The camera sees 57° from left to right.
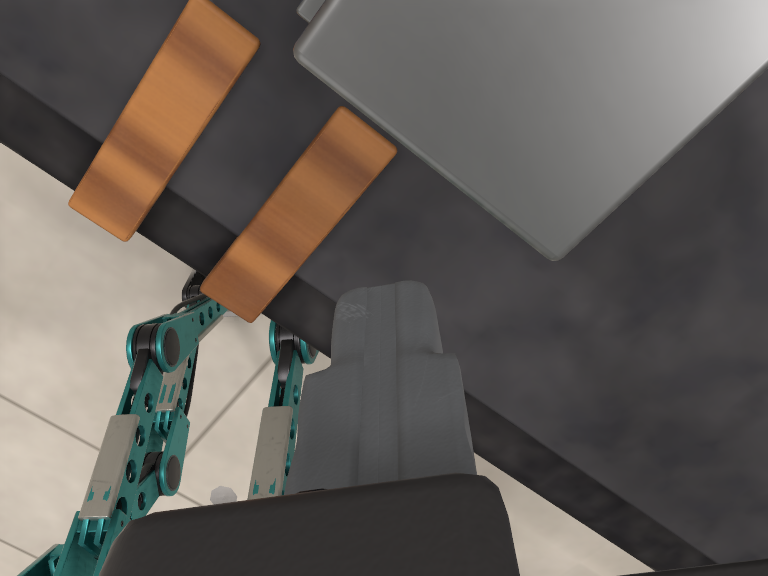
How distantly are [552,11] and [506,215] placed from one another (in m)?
0.062

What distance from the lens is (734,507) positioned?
0.510 metres

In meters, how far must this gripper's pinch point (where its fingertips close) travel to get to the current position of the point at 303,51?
0.095

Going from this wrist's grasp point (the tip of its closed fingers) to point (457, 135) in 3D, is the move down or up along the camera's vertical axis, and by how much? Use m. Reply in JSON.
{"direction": "up", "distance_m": 0.057}

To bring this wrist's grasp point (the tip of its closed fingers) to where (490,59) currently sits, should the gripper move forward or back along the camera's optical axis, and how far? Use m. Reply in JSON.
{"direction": "forward", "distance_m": 0.044}

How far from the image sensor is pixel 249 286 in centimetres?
43.3

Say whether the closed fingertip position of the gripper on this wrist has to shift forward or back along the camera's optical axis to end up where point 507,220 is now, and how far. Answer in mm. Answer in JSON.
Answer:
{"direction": "forward", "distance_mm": 70}

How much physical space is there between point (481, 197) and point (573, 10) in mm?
60

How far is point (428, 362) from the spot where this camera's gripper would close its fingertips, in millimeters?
37

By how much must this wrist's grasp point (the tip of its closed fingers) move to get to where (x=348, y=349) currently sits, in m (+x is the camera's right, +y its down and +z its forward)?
(-0.008, 0.000, -0.027)

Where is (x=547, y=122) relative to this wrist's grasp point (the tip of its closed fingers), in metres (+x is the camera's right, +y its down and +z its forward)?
(0.047, -0.060, 0.053)

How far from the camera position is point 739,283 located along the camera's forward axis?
41.7 cm

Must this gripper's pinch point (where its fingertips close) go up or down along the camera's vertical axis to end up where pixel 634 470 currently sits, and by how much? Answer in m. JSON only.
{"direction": "down", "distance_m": 0.118}

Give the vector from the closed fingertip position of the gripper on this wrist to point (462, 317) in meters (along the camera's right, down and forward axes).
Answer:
(0.047, 0.007, 0.282)

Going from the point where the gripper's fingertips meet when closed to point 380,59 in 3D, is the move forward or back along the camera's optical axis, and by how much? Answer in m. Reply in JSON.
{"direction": "forward", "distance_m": 0.046}

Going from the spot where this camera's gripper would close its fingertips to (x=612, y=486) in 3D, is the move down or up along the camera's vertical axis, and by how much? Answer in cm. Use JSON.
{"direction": "down", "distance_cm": 13.1}

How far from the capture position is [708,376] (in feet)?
1.484

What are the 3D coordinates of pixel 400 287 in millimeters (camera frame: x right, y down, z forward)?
(3, 0, 147)

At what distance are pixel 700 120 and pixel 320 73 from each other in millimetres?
113

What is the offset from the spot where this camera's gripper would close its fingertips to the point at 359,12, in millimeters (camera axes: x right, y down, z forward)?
(-9, -88, 40)
